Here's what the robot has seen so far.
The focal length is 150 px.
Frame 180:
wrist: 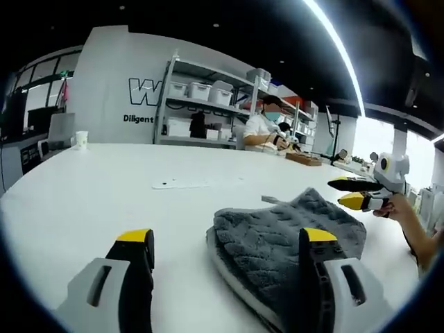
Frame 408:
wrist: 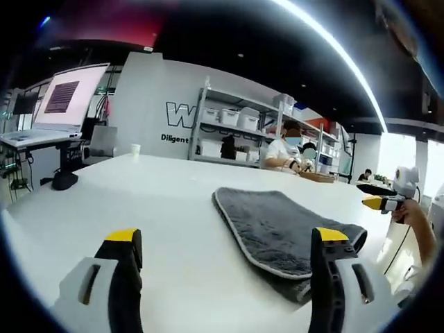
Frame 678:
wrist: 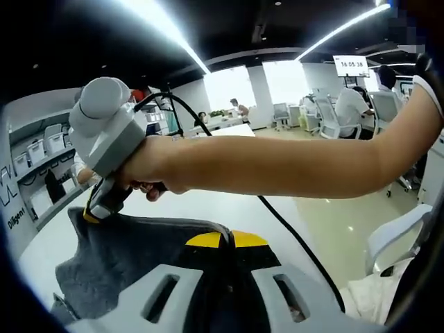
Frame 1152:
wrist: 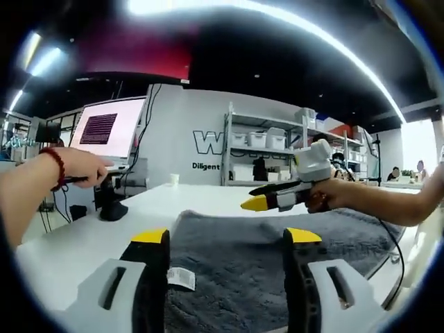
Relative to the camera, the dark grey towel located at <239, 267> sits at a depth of 16.8 centimeters.
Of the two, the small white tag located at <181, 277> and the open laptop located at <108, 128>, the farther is the open laptop.
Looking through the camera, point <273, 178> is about 274.9 centimeters away.
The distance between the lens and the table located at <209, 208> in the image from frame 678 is 26.5 centimeters.
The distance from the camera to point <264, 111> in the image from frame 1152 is 310.6 centimeters.
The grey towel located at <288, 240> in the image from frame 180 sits 13.3 centimeters from the camera.
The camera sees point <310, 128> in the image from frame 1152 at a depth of 261.4 centimeters.
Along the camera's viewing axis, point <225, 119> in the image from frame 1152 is 296.6 centimeters out.
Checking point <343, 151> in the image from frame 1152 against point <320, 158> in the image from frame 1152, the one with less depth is point <320, 158> in the image from frame 1152.
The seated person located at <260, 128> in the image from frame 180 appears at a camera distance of 144.6 centimeters.
